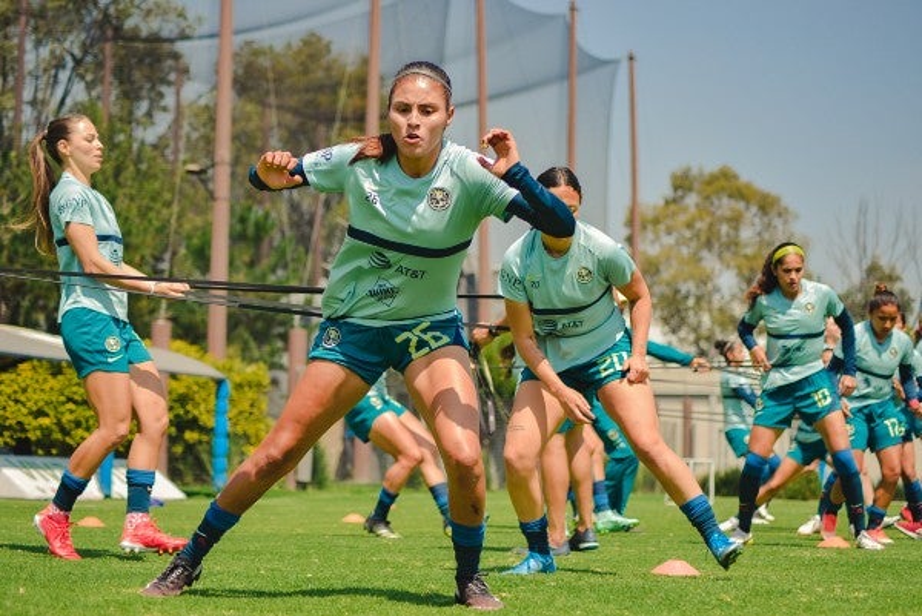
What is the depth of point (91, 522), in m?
11.086
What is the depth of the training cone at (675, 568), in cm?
773.8
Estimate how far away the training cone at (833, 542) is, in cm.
1101.6
